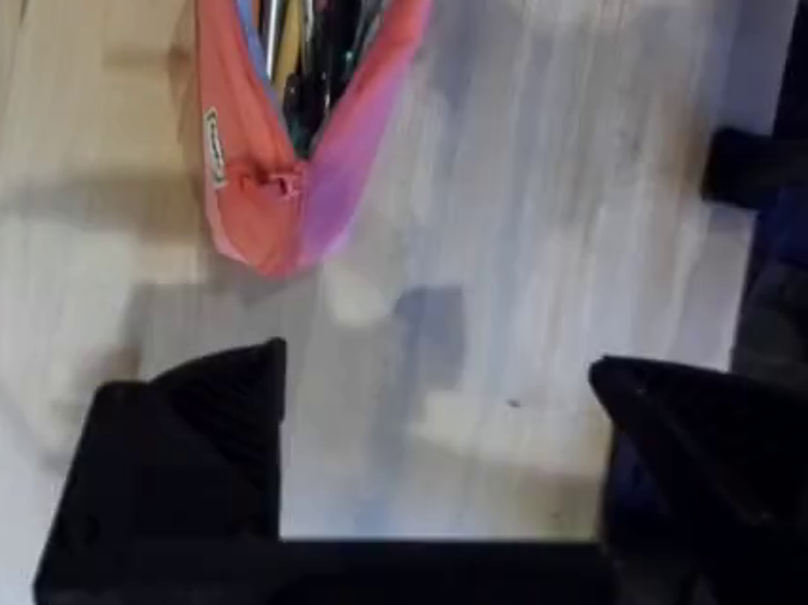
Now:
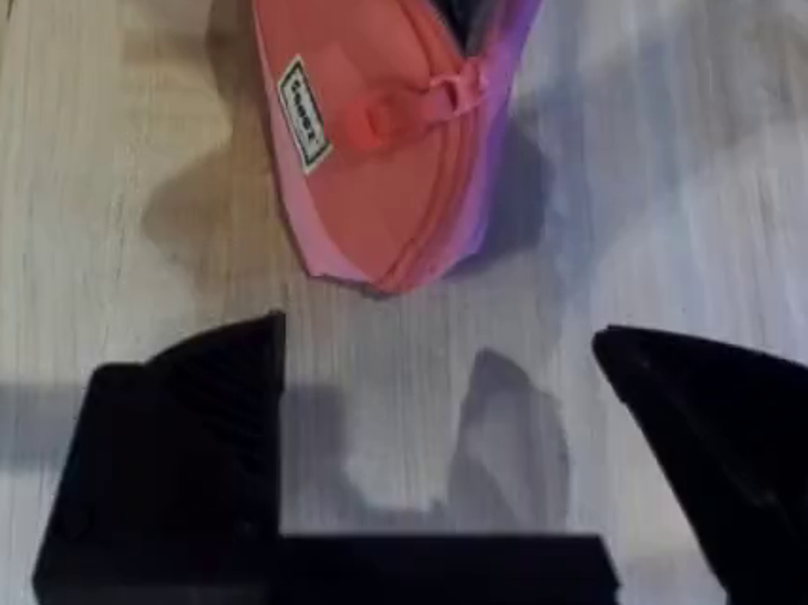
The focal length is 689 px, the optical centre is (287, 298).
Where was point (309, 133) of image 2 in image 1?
[217, 163]
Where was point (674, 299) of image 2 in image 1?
[488, 298]
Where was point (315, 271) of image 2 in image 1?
[219, 250]
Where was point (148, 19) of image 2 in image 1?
[126, 33]
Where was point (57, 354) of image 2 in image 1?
[38, 281]
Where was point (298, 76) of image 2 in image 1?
[213, 121]
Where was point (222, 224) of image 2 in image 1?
[161, 203]
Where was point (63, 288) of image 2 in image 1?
[45, 236]
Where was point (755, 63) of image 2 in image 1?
[622, 114]
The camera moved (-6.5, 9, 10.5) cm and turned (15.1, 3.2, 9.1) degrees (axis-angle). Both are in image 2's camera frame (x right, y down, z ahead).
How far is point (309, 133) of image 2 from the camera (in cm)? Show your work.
Match in image 1: (217, 163)
Lens distortion: small
Corrected for the turn = (217, 163) rotated by (-15.1, -3.2, -9.1) degrees = (173, 361)
Disparity in y = 361 - 133 = 228 px
Pixels from centre = 361 - 298 = 63 px
Depth = (focal length * move down - pixels from centre * move ahead) / disparity = (689 * 9 - 63 * 10.5) / 228 = (6201 - 661.5) / 228 = 5539.5 / 228 = 24.3 cm
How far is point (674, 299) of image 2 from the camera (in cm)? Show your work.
Match in image 1: (488, 298)
Lens distortion: small
Corrected for the turn = (488, 298) rotated by (-15.1, -3.2, -9.1) degrees = (464, 452)
Disparity in x = 464 - 674 = -210 px
Pixels from centre = 464 - 287 = 177 px
Depth = (focal length * move right - pixels from centre * move ahead) / disparity = (689 * (-6.5) - 177 * 10.5) / (-210) = (-4478.5 - 1858.5) / (-210) = -6337 / (-210) = 30.2 cm
